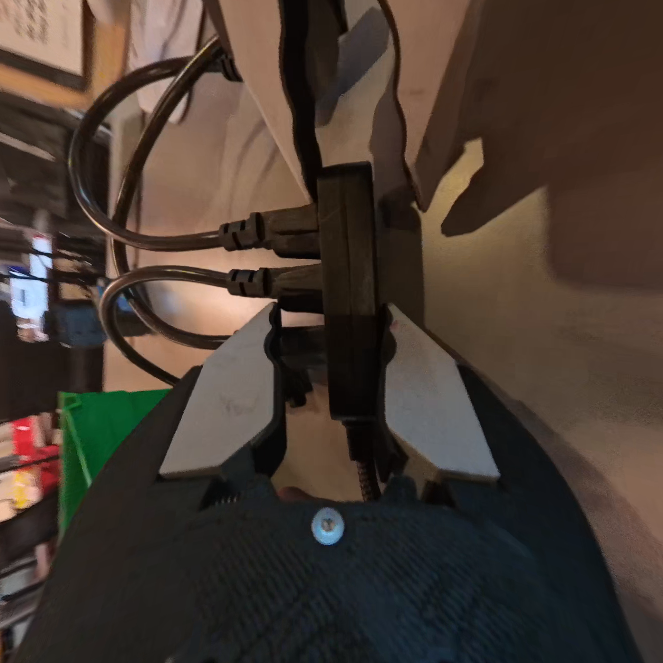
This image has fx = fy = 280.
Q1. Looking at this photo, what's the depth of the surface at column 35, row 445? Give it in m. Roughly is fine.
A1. Looks like 1.91m.

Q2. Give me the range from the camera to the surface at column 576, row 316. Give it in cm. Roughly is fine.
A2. About 10cm.

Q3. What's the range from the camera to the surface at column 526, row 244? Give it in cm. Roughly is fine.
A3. The surface at column 526, row 244 sits about 11cm away.

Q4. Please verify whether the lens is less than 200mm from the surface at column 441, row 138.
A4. yes

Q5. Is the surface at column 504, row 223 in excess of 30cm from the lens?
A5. no

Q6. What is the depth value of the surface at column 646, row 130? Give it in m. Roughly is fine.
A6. Close to 0.09m.

